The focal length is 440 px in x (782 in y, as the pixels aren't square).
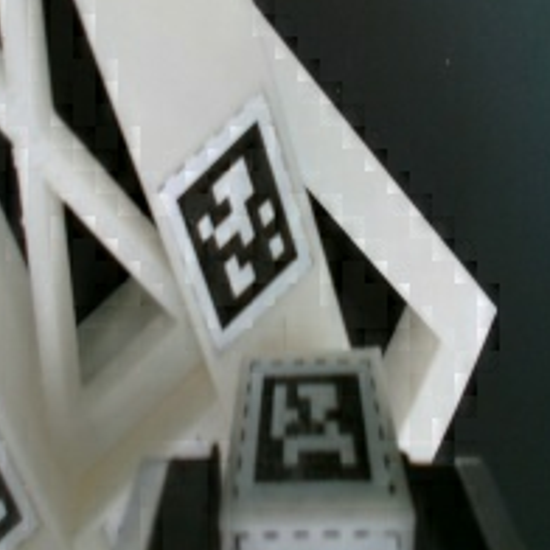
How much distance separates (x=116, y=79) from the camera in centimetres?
13.2

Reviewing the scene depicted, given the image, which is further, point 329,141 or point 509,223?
point 509,223

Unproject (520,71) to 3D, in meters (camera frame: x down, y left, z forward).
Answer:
(-0.054, -0.115, 0.206)

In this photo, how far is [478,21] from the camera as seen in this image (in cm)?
19.7

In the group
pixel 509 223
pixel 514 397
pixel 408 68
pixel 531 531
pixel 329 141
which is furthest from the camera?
pixel 531 531

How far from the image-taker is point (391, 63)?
195 millimetres

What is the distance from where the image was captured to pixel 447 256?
189mm

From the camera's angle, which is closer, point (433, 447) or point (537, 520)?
point (433, 447)

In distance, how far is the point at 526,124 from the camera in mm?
213

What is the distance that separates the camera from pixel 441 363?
201mm

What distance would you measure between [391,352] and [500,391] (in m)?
0.071

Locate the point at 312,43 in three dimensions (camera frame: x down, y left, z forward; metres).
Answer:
(-0.056, -0.016, 0.188)

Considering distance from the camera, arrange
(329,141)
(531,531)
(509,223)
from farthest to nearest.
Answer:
(531,531), (509,223), (329,141)

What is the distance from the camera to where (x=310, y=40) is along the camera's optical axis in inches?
7.36

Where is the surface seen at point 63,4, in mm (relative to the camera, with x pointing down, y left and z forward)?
(-58, 80, 169)

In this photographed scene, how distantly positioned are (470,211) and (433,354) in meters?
0.048

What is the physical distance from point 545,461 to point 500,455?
0.032m

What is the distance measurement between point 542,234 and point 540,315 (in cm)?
2.7

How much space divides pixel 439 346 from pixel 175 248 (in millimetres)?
122

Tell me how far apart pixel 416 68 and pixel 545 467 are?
166mm

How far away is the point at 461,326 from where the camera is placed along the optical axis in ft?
0.651

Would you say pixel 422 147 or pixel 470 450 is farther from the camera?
pixel 470 450

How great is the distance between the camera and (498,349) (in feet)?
0.784
